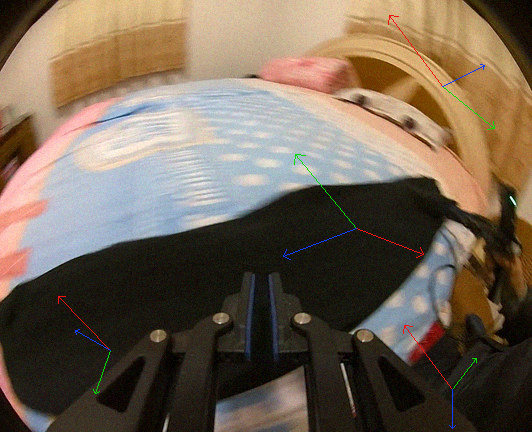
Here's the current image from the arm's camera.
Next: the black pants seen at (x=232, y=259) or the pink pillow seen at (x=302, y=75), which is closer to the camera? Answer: the black pants
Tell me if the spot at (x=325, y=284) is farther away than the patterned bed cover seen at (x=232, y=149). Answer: no
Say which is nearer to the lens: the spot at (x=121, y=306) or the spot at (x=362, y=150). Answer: the spot at (x=121, y=306)
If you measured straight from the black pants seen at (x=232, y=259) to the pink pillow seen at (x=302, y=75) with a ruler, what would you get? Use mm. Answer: 1287mm
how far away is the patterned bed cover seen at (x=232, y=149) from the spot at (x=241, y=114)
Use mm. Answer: 210mm
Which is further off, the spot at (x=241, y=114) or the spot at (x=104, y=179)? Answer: the spot at (x=241, y=114)
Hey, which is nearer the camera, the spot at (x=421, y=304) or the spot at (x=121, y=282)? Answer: the spot at (x=121, y=282)
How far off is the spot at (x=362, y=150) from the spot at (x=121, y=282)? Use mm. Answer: 495mm
